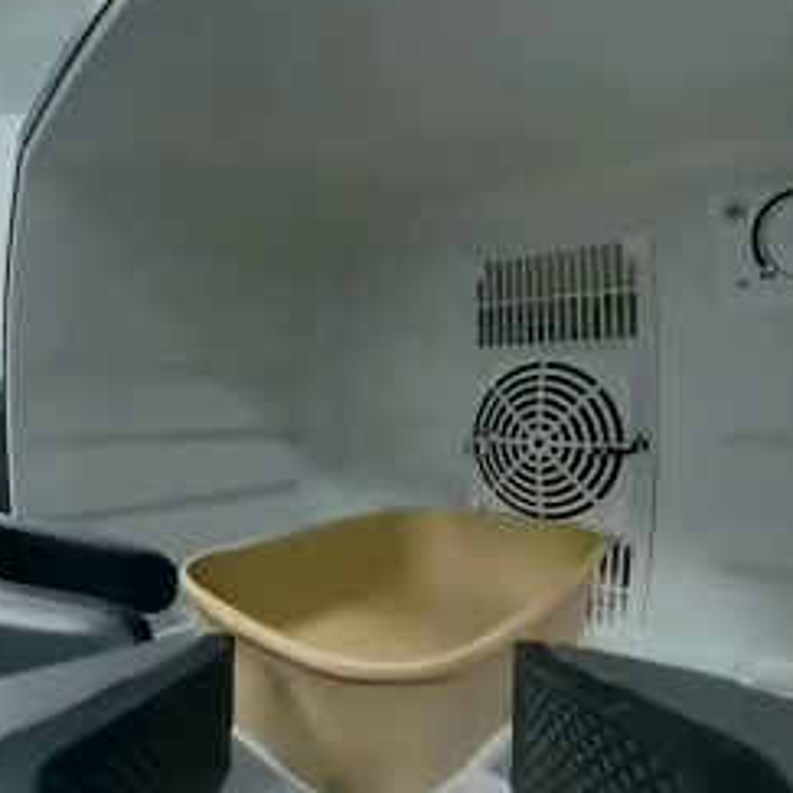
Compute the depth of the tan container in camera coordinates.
It's about 11.1 cm away.

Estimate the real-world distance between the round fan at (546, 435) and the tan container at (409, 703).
Straight line: 16.5 cm.

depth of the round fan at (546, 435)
Maybe 24.2 cm.

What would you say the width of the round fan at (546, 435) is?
roughly 8.2 cm

